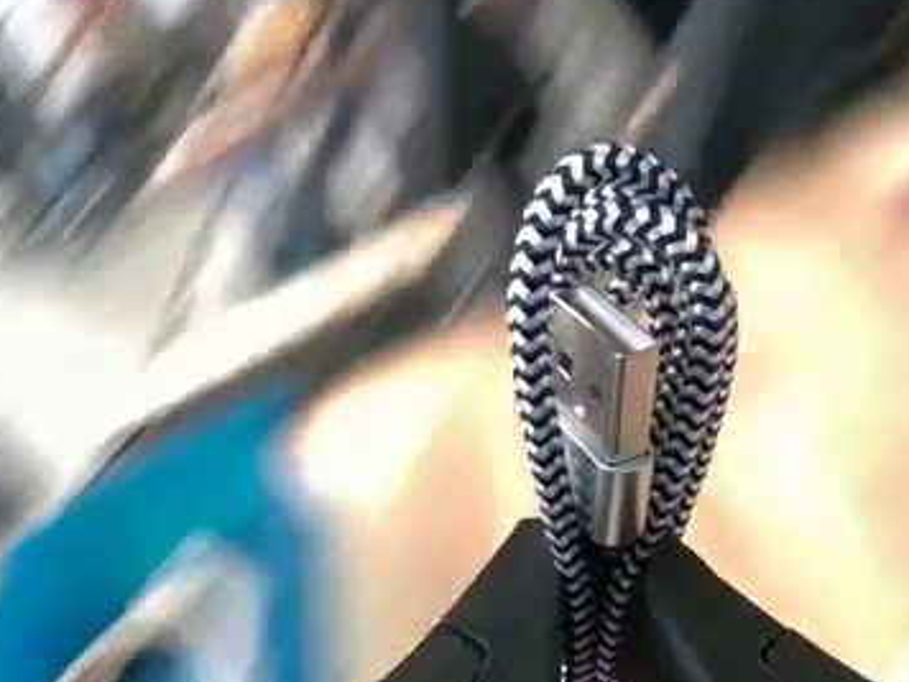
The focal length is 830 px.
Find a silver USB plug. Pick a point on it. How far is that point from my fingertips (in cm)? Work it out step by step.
Where the fingertips would meet: at (595, 576), depth ~ 11.0 cm
Silver USB plug: at (606, 356), depth ~ 7.7 cm
Forward = object depth - fingertip depth = 7.7 - 11.0 = -3.3 cm
Right of the fingertips ~ -0.2 cm
Down from the fingertips ~ -2.6 cm
Total distance = sqrt(forward**2 + right**2 + down**2) = sqrt((-3.3)**2 + (-0.2)**2 + (-2.6)**2) = 4.2 cm
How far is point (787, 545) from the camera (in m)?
0.328
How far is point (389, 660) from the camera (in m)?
0.388
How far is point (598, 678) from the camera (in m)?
0.097
